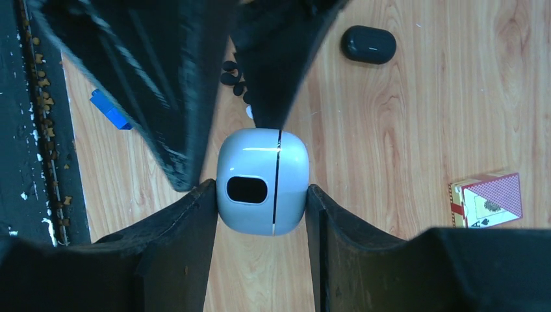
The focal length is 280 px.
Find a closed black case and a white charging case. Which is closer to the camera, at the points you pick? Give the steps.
Closed black case: at (368, 44), depth ~ 31.3 cm
White charging case: at (262, 181), depth ~ 12.5 cm
Comparison: 12.5 < 31.3
Closer to the camera: white charging case
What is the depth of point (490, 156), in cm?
38.1
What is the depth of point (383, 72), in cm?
34.3
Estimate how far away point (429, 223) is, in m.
0.373
